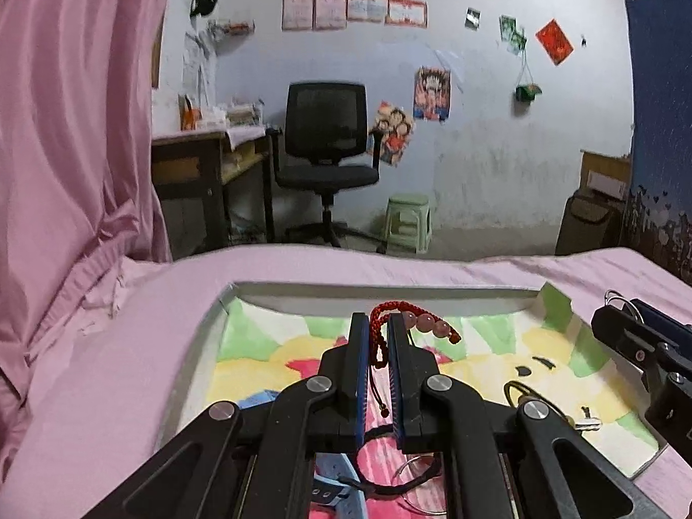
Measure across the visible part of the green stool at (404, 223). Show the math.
Physical span ≈ 27.5 cm
Endpoints: (385, 222), (430, 225)
Apparent span = √((430 - 385)² + (225 - 222)²) = 45 px
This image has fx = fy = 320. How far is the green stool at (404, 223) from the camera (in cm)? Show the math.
Distance = focal length × physical span / apparent span = 320 × 27.5 / 45 = 195.6 cm
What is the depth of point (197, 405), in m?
0.157
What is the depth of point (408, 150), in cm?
198.5
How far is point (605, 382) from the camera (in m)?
0.211
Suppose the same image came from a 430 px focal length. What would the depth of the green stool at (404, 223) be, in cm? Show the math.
Distance = focal length × physical span / apparent span = 430 × 27.5 / 45 = 262.8 cm
